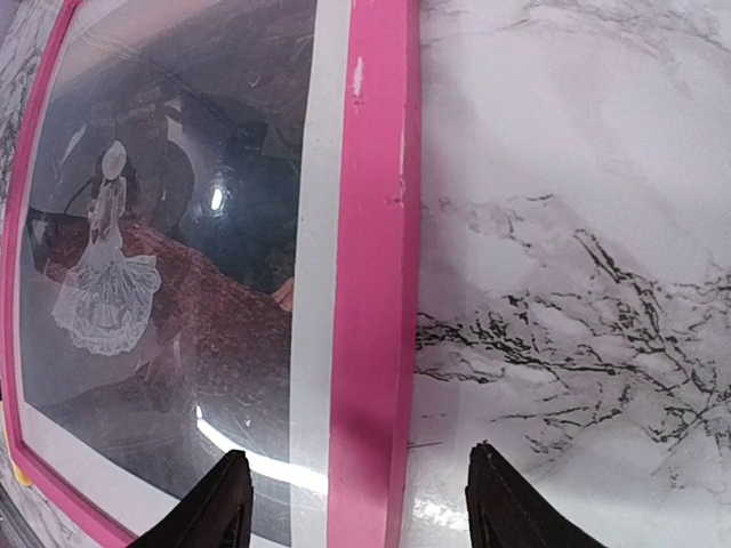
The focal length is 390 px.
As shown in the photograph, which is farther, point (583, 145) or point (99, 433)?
point (99, 433)

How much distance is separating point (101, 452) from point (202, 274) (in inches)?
5.22

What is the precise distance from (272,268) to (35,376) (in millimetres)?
222

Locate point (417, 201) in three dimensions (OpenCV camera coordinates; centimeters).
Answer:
(1.9, -2.2, 12.2)

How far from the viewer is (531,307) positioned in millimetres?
111

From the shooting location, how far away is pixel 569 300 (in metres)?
0.11

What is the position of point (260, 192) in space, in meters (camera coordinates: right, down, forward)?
(-0.035, -0.029, 0.141)

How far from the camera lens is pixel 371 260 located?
113 millimetres

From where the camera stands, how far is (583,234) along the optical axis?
0.11 m

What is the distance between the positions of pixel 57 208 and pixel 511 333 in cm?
26.3

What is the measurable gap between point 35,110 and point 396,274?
1.139 feet

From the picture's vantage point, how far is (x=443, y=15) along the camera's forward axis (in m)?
0.13

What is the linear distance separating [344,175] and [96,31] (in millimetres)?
272

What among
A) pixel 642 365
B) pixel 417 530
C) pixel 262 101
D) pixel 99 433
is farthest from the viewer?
pixel 99 433

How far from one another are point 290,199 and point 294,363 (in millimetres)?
57

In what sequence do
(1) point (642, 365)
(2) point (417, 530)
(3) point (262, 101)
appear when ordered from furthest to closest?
(3) point (262, 101), (2) point (417, 530), (1) point (642, 365)

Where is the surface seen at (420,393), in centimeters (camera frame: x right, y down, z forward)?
(2.1, 3.9, 12.3)

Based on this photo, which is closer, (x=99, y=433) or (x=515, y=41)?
(x=515, y=41)

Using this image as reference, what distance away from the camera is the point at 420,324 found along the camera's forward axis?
12.4 cm

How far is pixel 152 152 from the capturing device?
0.535 ft

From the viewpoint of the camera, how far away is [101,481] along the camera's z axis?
6.80 inches

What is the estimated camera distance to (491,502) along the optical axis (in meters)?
0.08

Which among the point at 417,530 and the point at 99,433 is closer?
the point at 417,530
